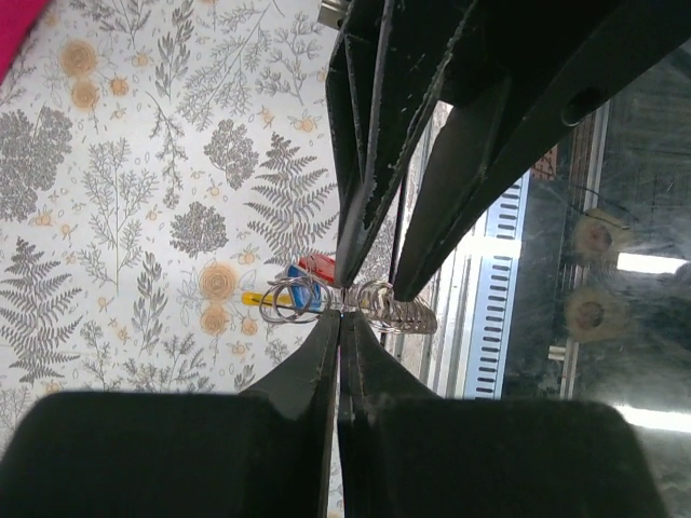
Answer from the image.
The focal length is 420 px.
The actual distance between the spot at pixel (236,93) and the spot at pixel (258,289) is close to 21.2 cm.
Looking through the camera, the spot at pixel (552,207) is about 44.6 cm away.
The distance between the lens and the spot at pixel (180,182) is 44.8 cm.
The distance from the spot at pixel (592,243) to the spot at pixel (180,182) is 44.5 cm.
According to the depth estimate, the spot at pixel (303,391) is 7.5 cm from the camera.
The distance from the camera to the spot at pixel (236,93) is 44.9 cm.
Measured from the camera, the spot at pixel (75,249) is 44.8 cm away.
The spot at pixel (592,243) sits 44.5 cm from the camera.
